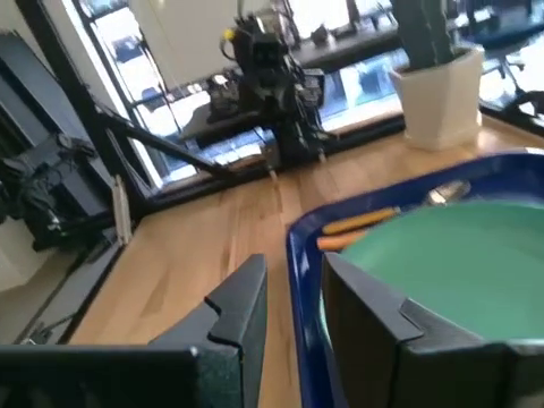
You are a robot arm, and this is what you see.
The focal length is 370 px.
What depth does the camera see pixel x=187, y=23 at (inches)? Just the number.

115.4

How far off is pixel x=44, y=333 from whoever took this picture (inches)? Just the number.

18.8

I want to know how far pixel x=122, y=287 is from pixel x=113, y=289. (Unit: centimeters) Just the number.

1.6

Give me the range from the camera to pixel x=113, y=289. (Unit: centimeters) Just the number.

58.1

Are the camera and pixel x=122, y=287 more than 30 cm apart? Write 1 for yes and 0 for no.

1

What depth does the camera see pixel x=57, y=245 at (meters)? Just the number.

0.864

